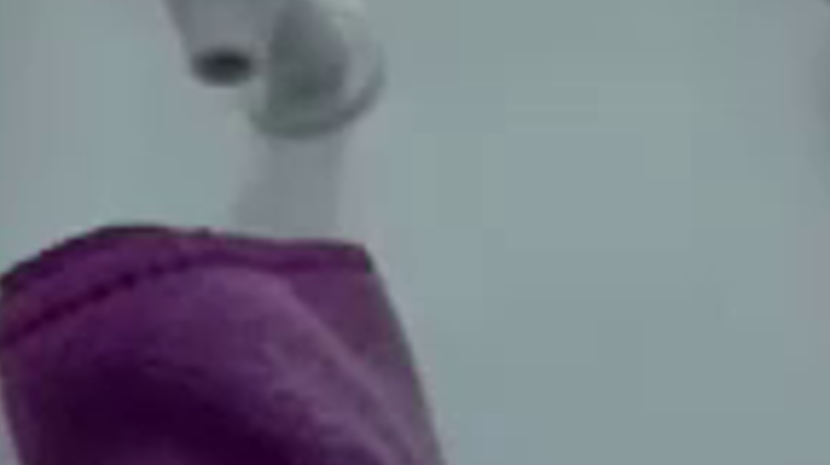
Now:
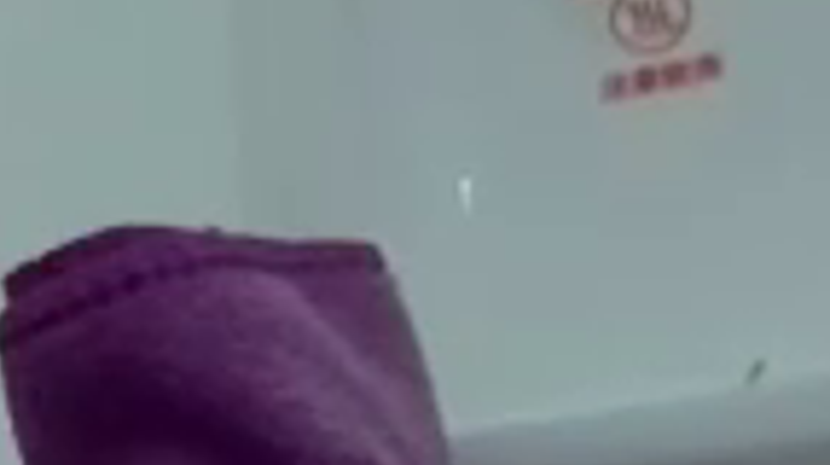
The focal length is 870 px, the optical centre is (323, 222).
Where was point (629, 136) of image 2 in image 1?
out of view
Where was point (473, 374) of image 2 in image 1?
out of view
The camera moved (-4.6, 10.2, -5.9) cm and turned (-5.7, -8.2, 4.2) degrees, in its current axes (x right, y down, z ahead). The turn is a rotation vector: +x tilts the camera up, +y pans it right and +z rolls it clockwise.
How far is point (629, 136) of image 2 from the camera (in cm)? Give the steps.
In image 1: out of view, so can't triangulate
Depth ≈ 19.0 cm
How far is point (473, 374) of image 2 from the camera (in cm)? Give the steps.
In image 1: out of view, so can't triangulate
Depth ≈ 19.3 cm
